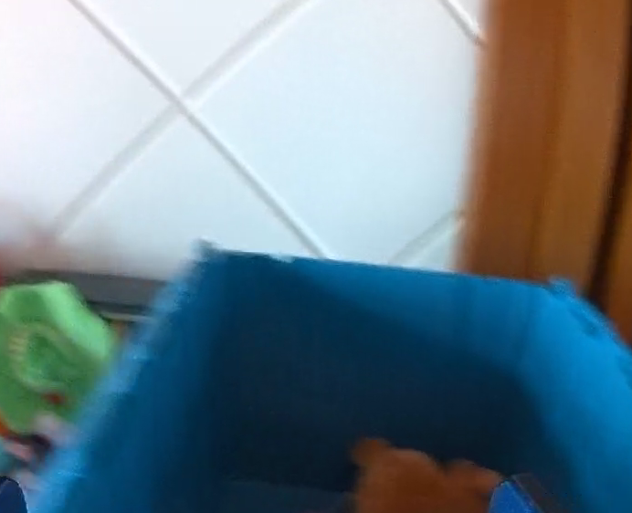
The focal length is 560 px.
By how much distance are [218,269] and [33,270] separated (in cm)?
41.5

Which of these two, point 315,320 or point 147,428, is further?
point 315,320

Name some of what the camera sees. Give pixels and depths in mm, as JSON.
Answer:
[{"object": "brown teddy bear", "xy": [415, 492], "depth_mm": 537}, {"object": "blue plastic bin", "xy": [297, 366], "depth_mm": 608}]

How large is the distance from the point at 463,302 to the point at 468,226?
0.249 meters

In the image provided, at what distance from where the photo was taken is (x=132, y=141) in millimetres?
798

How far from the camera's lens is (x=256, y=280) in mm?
588

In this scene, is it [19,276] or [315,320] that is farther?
[19,276]

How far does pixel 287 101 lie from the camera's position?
0.815 metres

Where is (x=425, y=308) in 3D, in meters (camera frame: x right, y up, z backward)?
(0.117, -0.054, -0.593)

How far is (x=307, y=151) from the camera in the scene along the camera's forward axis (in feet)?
2.761

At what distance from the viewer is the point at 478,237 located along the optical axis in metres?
0.808

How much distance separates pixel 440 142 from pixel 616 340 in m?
0.497

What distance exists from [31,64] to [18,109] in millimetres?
72

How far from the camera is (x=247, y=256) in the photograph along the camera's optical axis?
1.912 feet

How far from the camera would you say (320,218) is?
87.7 centimetres

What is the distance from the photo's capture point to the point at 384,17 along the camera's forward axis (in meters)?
0.793

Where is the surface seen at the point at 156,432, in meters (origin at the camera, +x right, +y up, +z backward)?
(-0.105, -0.117, -0.351)
